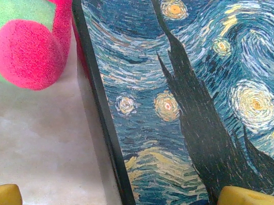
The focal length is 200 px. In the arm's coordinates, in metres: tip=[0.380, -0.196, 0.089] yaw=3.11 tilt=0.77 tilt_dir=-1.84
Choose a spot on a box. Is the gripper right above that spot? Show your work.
Box: at (188, 101)
Going straight down, the gripper lands at: (120, 195)
Gap right in the image ≈ 0.034 m
Gap up in the image ≈ 0.047 m
Image right, in the arm's axes = (cos(yaw), sin(yaw)) = (cos(3.11), sin(3.11)) = (-1.000, 0.032)
Image up, in the arm's axes = (-sin(yaw), cos(yaw)) = (-0.032, -1.000)
Move = gap right * image right + gap up * image up = 0.034 * (-1.000, 0.032) + 0.047 * (-0.032, -1.000) = (-0.036, -0.046) m
Goal = tip + move = (0.380, -0.196) + (-0.036, -0.046) = (0.344, -0.242) m
Distance to move = sqrt((-0.036)^2 + (-0.046)^2) = 0.058 m
Lined up (within 0.02 m)? 0.058 >= 0.02, so no
